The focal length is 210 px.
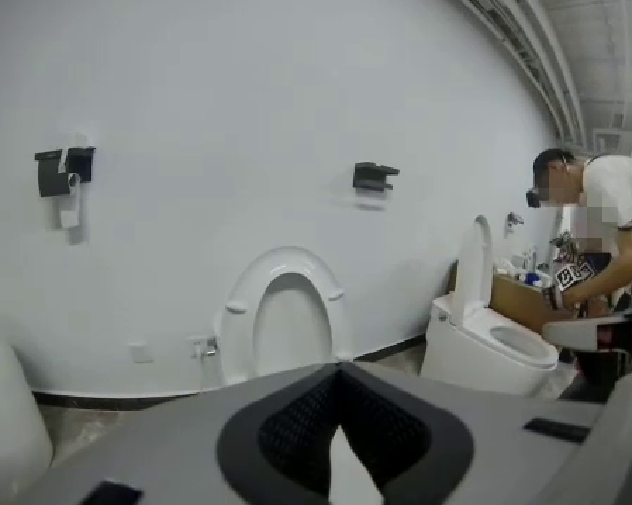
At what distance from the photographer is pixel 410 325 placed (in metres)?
1.255

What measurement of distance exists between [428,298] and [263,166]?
4.020ft

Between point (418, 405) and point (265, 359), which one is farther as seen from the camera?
point (265, 359)

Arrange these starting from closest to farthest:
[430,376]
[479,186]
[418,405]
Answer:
1. [418,405]
2. [430,376]
3. [479,186]

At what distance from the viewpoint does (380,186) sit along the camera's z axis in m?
0.808

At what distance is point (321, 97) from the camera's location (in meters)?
0.696

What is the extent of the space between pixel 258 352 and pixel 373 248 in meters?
0.683

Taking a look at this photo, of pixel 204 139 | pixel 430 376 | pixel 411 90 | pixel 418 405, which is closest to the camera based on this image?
pixel 418 405

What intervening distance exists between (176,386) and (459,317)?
131.5 cm

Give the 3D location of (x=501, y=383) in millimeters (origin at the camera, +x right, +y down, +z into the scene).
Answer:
(799, 567, 632)

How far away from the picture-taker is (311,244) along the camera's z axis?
33.02 inches

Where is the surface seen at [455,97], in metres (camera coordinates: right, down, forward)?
(0.793, -0.916, 0.934)

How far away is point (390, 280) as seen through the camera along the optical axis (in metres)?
1.065

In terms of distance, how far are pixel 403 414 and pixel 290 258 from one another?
457 millimetres

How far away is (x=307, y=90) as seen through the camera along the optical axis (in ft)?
2.200

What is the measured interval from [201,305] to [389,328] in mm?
1000

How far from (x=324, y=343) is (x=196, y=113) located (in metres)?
0.803

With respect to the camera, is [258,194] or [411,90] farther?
[411,90]

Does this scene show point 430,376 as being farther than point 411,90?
Yes

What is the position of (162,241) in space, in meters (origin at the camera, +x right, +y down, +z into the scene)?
(-0.510, -0.040, 0.627)

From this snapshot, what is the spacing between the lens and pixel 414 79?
811 mm

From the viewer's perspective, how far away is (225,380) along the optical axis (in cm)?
42.8

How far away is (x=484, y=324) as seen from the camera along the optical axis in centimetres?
84.8
